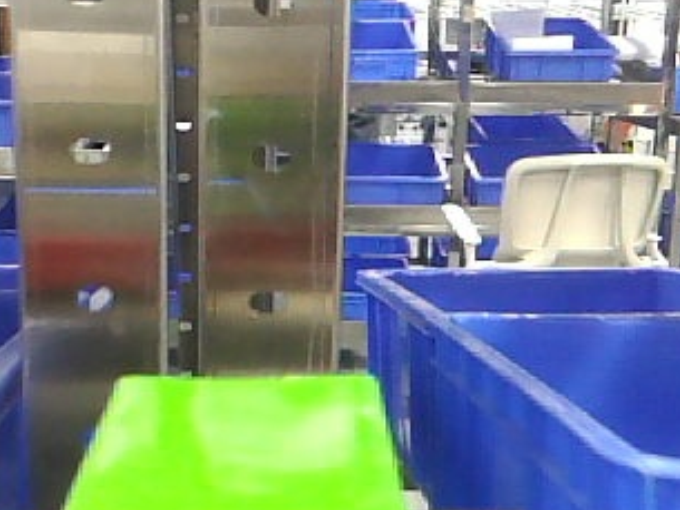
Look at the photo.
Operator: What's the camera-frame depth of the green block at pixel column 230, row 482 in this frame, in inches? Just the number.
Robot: 3.9
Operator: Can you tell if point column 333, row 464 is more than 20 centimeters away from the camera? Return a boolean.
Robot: false
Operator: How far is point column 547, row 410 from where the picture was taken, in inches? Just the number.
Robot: 17.1
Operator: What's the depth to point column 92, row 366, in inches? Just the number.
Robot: 13.7
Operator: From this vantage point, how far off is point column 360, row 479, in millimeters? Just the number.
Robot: 102
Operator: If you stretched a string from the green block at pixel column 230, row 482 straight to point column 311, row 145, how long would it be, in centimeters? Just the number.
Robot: 25.6
